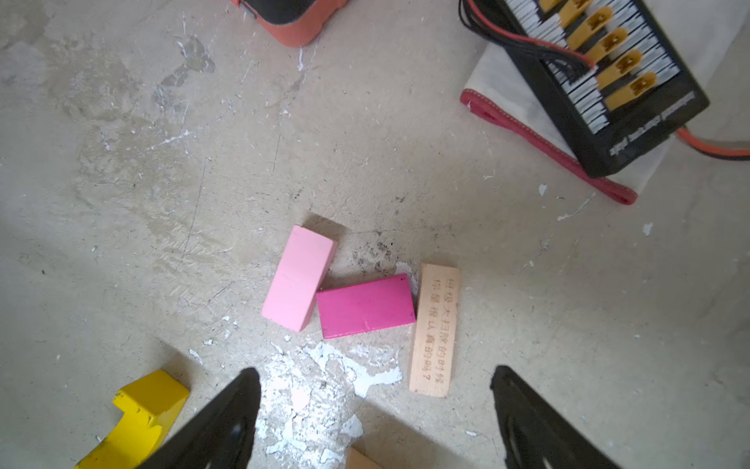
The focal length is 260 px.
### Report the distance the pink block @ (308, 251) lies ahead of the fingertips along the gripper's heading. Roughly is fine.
That'd be 9 cm.

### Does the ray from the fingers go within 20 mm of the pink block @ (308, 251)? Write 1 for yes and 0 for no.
0

